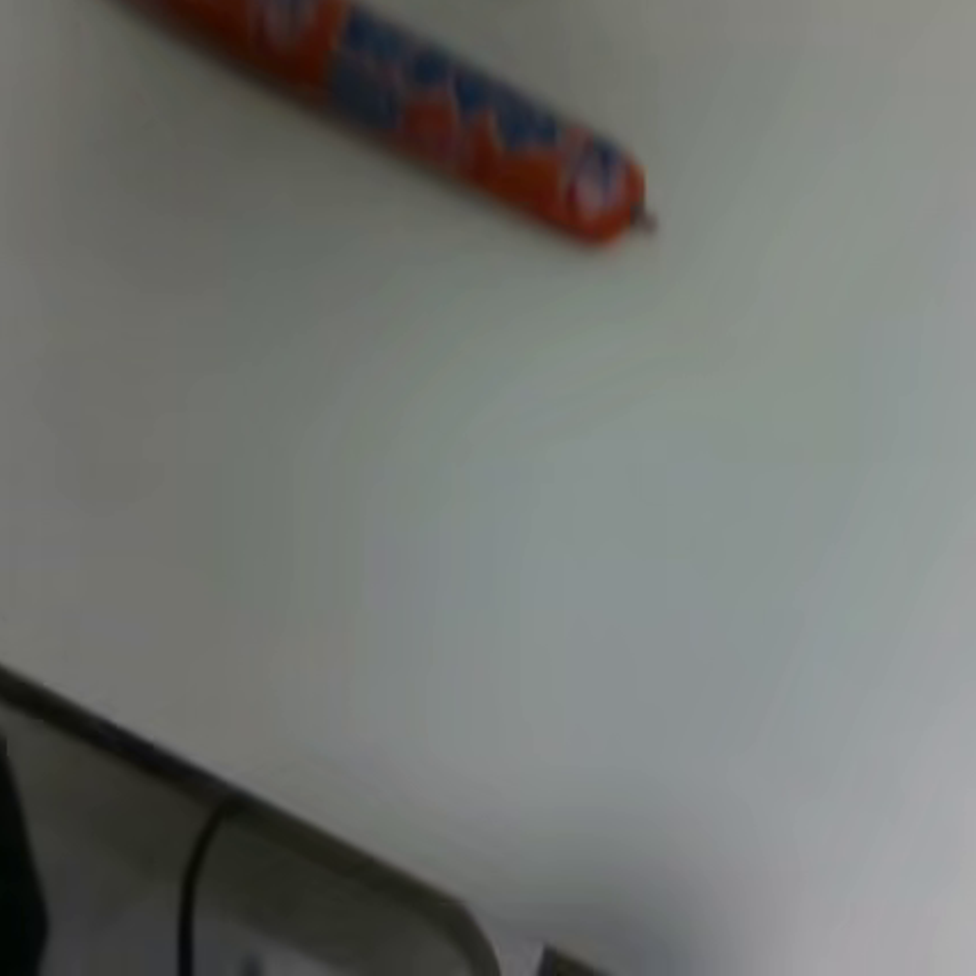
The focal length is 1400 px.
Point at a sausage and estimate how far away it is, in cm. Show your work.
Pixel: (358, 67)
Endpoints: (332, 112), (382, 19)
Size in the image = √((382 - 332)² + (112 - 19)²) = 106 px
Physical size ≈ 2.6 cm
Depth = focal length × physical size / size in the image = 1400 × 2.6 / 106 = 34.3 cm
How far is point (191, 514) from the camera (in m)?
0.371
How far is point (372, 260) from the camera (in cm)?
37.3
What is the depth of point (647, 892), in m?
0.364
